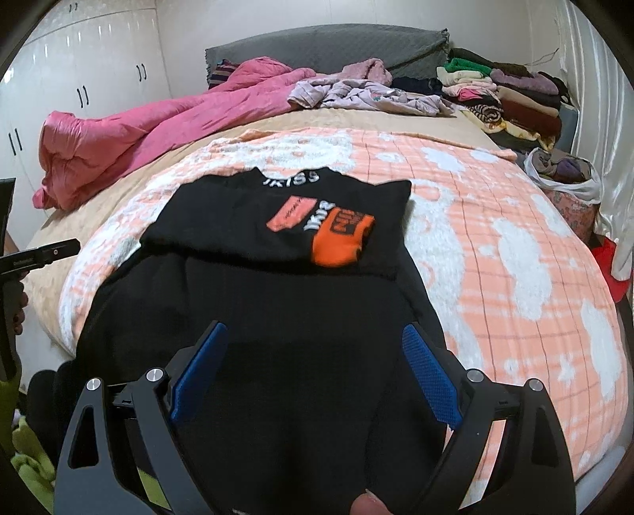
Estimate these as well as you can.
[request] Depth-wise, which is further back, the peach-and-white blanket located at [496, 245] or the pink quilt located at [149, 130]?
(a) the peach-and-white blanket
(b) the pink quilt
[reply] b
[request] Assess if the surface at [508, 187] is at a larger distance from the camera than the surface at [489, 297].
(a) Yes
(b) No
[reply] a
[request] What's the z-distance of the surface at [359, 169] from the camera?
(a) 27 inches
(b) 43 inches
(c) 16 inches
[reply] c
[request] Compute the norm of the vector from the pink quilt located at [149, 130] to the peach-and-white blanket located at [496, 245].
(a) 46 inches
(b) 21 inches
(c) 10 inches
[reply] a
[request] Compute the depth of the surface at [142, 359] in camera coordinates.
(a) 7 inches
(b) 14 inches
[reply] a
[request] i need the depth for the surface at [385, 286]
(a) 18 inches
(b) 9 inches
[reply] b
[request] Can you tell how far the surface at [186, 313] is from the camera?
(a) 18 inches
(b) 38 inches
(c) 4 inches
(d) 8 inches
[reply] d
